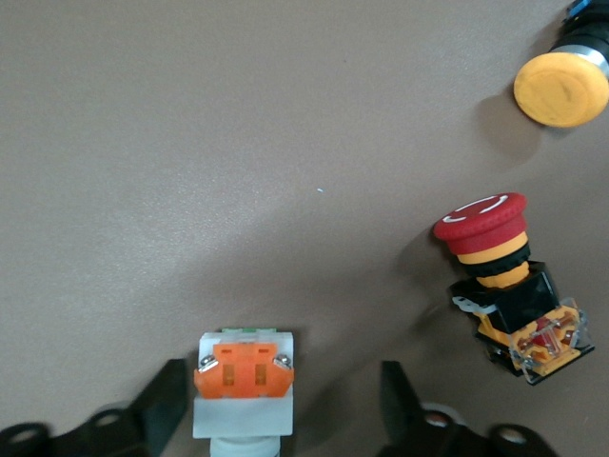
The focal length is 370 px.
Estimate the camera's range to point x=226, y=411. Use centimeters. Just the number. 13.8
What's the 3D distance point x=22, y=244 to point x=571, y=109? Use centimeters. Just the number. 24.4
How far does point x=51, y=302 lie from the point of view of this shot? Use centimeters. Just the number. 15.6
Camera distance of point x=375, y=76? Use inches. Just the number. 6.9
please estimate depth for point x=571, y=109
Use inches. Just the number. 6.2
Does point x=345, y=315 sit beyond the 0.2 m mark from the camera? nope
